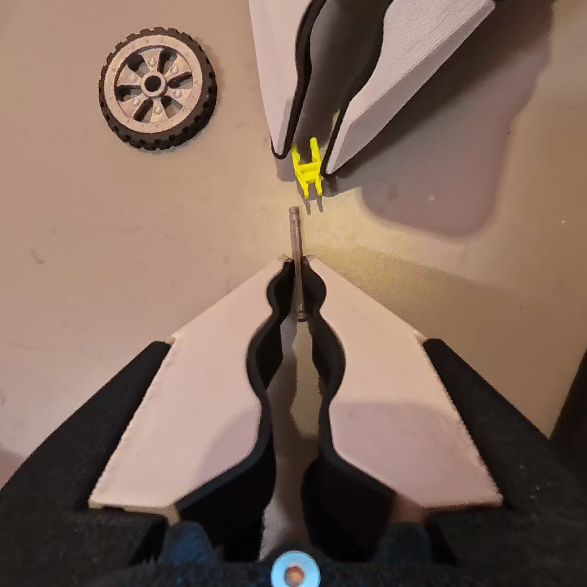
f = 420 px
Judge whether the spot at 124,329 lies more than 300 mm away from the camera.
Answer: no
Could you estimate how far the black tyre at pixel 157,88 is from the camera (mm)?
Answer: roughly 170 mm
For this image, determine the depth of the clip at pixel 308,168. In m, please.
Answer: roughly 0.15 m
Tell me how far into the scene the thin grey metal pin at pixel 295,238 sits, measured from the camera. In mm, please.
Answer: roughly 156 mm
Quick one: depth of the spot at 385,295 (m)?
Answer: roughly 0.15 m
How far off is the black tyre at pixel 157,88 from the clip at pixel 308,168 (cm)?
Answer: roughly 7 cm
